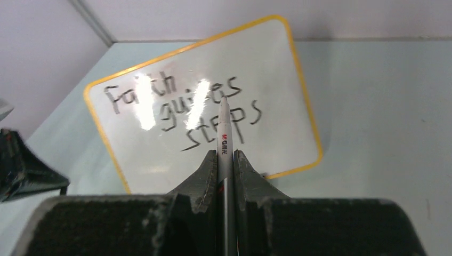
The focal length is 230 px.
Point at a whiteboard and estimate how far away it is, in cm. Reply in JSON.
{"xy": [153, 103], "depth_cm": 31.8}
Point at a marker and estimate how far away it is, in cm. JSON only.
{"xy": [225, 149], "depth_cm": 13.2}
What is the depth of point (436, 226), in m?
0.262
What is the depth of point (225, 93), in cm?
30.6
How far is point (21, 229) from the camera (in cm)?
44.2
